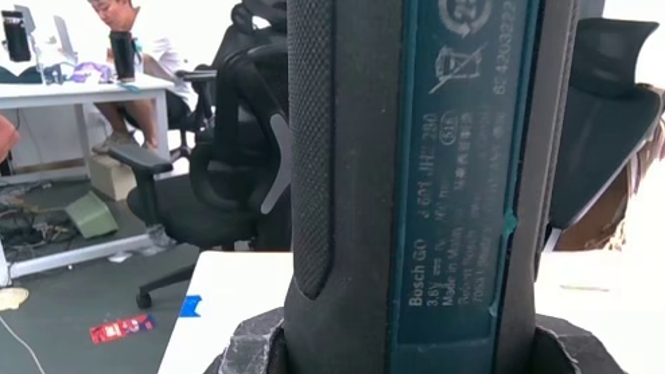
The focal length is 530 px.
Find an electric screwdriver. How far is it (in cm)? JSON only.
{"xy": [431, 65], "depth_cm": 5.8}
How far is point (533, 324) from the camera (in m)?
0.077
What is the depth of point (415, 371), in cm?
6.9
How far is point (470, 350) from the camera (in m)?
0.069
